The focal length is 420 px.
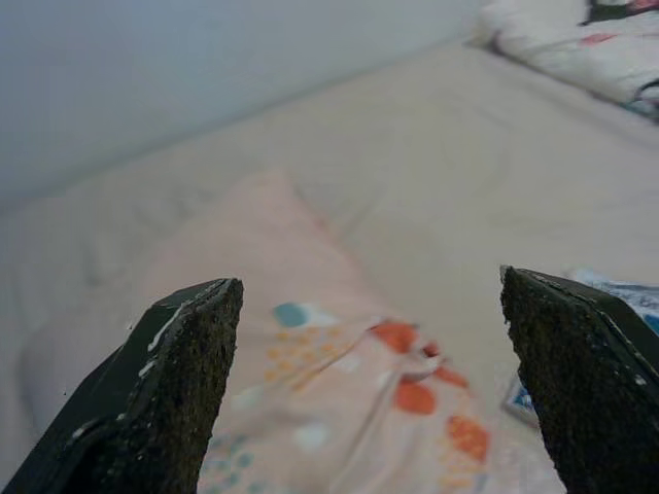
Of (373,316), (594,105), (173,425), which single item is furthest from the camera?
(594,105)

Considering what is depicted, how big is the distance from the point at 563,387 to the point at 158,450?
71mm

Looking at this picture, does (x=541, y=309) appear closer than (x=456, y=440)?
Yes

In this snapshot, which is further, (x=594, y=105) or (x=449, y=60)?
(x=449, y=60)

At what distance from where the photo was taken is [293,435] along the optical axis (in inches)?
10.40

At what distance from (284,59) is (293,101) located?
0.280 feet

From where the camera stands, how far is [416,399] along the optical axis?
27.9 cm

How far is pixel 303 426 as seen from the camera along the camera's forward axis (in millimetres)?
267

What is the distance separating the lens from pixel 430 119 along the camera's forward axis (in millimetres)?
794

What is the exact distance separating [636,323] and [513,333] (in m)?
0.037

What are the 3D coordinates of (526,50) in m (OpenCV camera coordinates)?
(0.394, -0.411, 0.857)

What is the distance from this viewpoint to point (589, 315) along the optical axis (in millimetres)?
72

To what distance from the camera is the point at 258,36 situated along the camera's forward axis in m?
0.822

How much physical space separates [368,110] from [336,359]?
0.654m

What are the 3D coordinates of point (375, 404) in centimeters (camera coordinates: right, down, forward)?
(2.6, 10.0, 27.3)

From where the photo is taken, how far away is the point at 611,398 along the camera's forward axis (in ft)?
0.215

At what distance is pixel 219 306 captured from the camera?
3.67 inches

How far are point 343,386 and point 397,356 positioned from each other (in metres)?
0.045

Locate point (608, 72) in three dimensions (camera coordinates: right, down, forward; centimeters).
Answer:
(48.7, -31.9, 74.5)

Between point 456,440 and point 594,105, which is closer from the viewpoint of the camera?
point 456,440

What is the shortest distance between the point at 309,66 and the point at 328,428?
809 mm

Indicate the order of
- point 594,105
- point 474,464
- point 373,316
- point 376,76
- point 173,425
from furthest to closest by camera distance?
point 376,76, point 594,105, point 373,316, point 474,464, point 173,425

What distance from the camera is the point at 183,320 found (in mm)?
75
